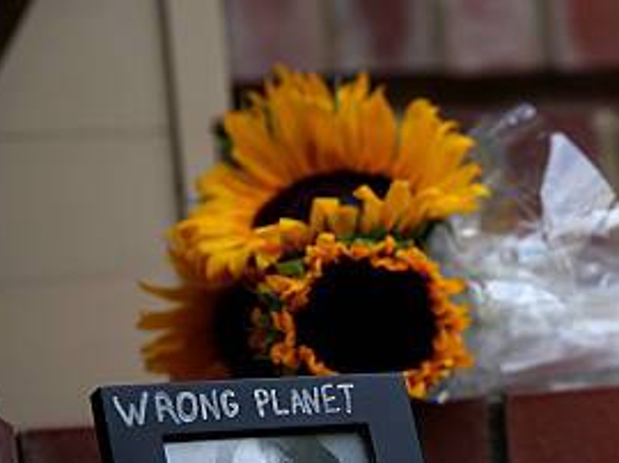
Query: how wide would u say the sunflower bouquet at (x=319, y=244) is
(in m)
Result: 0.16
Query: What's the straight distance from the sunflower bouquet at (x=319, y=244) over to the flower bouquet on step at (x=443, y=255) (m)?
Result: 0.10
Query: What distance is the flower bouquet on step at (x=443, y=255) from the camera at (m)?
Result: 1.30
